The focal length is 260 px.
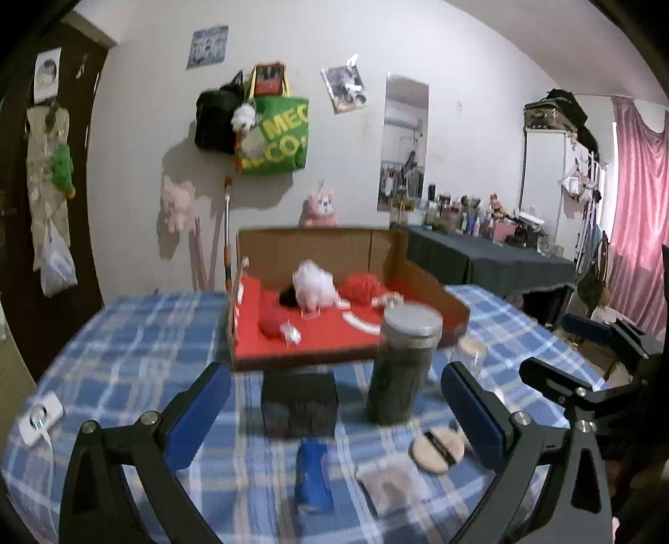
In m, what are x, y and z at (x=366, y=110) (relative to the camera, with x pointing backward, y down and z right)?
(-1.147, -0.987, 0.174)

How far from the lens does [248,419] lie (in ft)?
0.804

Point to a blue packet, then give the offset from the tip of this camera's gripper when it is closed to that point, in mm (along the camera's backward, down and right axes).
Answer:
[314, 477], offset (-47, 125, -18)

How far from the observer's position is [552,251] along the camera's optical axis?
1185 mm

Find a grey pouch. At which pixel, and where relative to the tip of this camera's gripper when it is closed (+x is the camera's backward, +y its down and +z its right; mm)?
(387, 481), offset (-52, 139, 48)

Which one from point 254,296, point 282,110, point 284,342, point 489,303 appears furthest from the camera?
point 282,110

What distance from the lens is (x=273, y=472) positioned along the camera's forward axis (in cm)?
18.8

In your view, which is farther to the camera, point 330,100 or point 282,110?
point 330,100

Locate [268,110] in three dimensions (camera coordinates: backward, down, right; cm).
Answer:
(-88.1, -77.8, -28.7)

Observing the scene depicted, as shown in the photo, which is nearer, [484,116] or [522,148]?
[484,116]

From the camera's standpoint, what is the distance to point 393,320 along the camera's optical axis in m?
0.219

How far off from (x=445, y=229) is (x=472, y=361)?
47.17 inches

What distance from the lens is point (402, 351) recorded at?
0.214 metres

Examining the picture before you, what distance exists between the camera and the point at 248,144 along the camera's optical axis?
94.2 cm

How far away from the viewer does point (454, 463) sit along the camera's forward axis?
18.8cm

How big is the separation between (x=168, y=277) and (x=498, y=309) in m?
1.524

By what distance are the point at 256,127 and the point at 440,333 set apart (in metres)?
1.104

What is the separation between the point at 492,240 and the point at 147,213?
6.494ft

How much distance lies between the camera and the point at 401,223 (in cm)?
138.6
